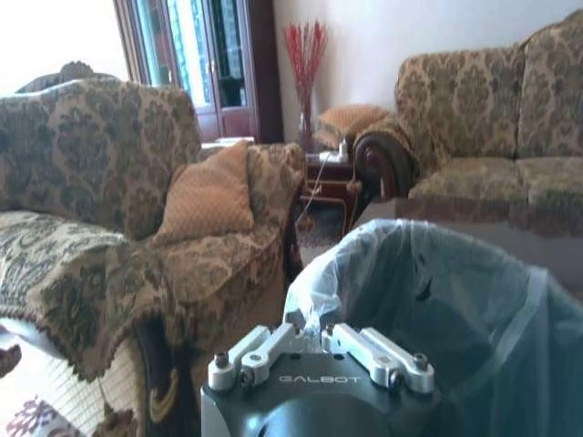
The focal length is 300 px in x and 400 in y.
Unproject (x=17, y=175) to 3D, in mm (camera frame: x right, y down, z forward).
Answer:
(-957, -118, 1024)

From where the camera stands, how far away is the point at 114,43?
335.4 cm

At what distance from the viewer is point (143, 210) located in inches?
53.78

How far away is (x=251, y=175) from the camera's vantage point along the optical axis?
4.607 ft

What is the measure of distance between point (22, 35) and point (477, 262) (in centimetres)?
382.5

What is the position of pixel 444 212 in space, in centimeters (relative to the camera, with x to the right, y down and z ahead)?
(57.5, -2.3, 111.0)

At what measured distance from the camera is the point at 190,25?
2.808 meters

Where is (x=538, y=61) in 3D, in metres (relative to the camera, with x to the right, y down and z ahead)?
(1.446, -0.701, 1.715)

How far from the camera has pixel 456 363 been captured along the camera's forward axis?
0.230m

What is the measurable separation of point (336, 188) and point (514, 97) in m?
1.159

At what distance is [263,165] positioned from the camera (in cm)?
140.4

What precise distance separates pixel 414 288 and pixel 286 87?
9.211 feet

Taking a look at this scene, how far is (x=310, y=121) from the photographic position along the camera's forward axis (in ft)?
8.595

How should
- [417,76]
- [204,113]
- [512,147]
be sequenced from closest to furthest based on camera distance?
[512,147] → [417,76] → [204,113]

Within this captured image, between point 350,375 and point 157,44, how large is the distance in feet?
11.829

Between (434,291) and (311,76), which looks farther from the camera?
(311,76)

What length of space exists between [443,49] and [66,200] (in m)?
2.404

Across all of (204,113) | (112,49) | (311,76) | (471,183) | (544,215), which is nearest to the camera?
(544,215)

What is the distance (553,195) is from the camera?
4.226ft

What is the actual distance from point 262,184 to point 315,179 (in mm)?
688

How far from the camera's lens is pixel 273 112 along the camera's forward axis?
280.2cm

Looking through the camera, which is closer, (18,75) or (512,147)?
(512,147)

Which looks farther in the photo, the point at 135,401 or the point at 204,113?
the point at 204,113
